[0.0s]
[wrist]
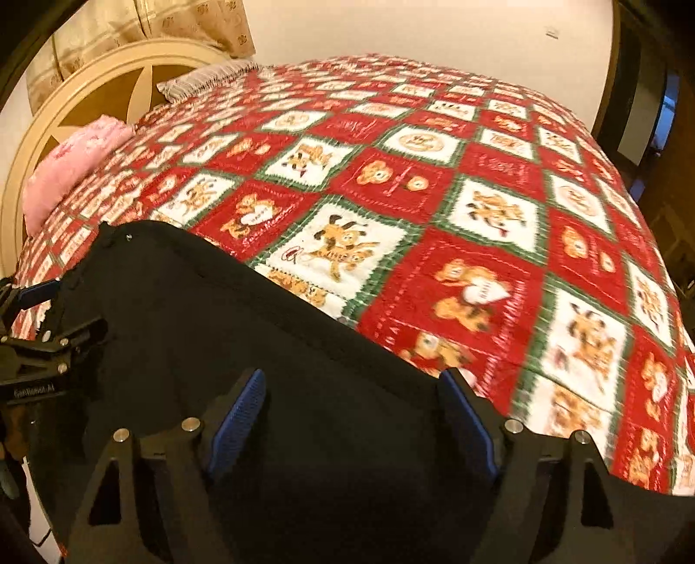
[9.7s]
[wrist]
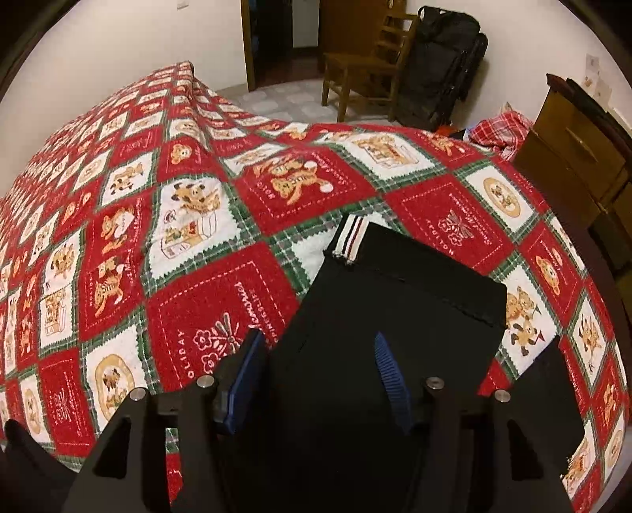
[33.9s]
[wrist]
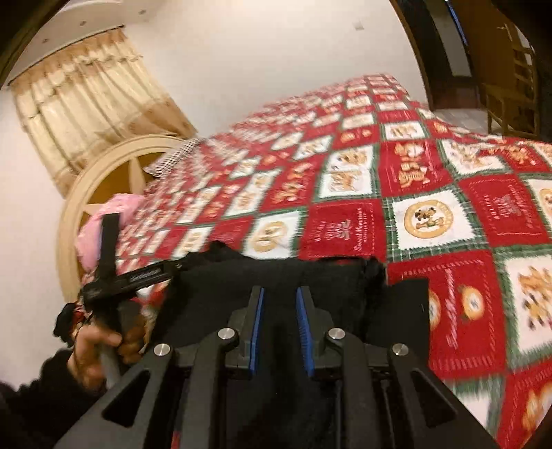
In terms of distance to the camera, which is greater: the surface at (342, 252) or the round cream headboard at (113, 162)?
the round cream headboard at (113, 162)

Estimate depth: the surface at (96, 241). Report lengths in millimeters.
887mm

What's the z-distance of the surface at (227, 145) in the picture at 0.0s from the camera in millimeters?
303mm

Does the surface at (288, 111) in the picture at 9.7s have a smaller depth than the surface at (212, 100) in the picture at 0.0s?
no

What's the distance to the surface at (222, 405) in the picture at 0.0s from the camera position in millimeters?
83mm

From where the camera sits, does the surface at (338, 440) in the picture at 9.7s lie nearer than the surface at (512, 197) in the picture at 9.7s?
yes

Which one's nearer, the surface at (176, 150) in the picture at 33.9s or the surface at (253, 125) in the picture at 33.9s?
the surface at (253, 125) in the picture at 33.9s

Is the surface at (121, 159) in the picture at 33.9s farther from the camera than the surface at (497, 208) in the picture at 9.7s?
yes

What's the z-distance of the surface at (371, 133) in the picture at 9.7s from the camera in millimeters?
224mm

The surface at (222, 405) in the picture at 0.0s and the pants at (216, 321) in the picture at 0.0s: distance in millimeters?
81mm

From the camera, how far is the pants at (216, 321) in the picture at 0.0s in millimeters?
151mm

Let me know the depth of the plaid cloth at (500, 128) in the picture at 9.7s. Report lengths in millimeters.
636mm

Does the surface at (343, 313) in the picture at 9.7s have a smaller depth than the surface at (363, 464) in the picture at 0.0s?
no

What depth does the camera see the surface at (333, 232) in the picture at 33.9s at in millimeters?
228mm

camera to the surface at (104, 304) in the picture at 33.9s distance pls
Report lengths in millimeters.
166mm

